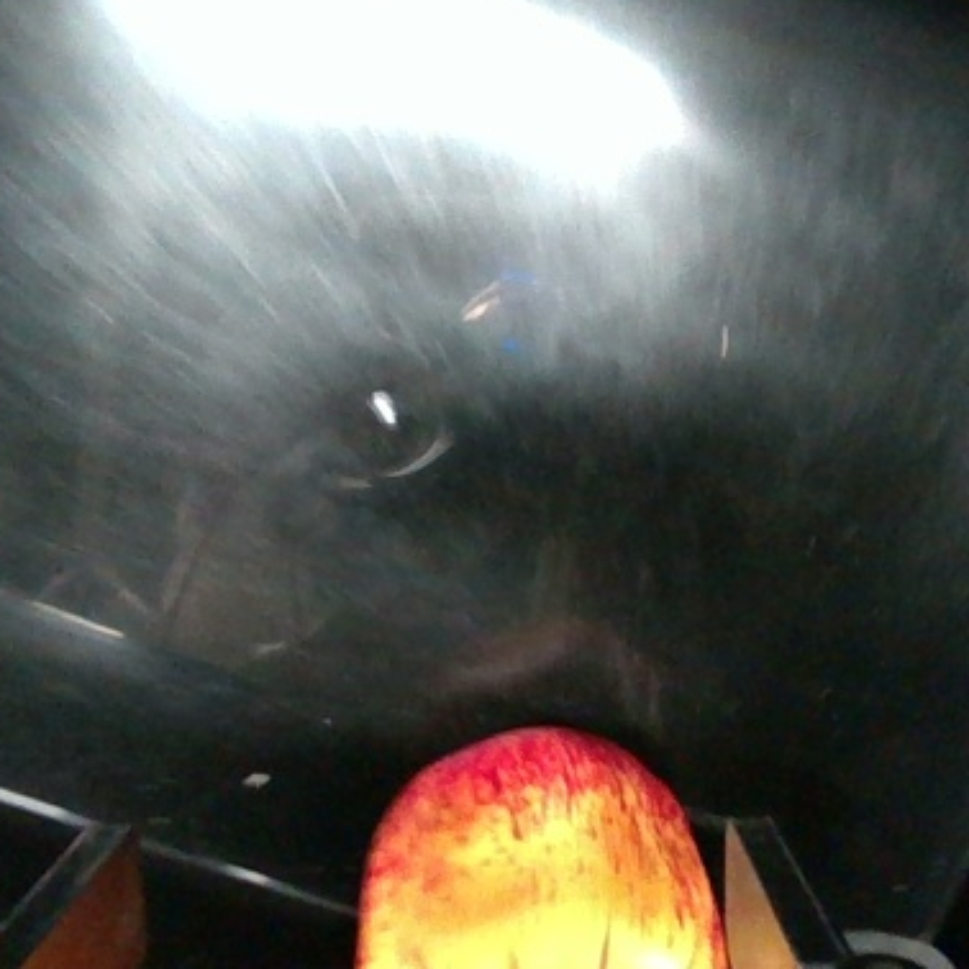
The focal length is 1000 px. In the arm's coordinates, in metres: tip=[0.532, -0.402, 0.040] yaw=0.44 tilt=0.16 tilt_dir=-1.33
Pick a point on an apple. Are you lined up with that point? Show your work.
Apple: pixel (537, 911)
Spot straight below the gripper: (445, 807)
Offset right in the image: about 0.015 m
Offset up in the image: about -0.005 m
Image right, in the arm's axes = (cos(yaw), sin(yaw)) = (cos(0.44), sin(0.44)) = (0.905, 0.426)
Image up, in the arm's axes = (-sin(yaw), cos(yaw)) = (-0.426, 0.905)
Move = offset right * image right + offset up * image up = 0.015 * (0.905, 0.426) + (-0.005) * (-0.426, 0.905) = (0.016, 0.002) m
Goal = tip + move = (0.532, -0.402) + (0.016, 0.002) = (0.548, -0.400) m
Distance to move = sqrt(0.016^2 + 0.002^2) = 0.016 m
Lined up (within 0.02 m)? 0.016 < 0.02, so yes
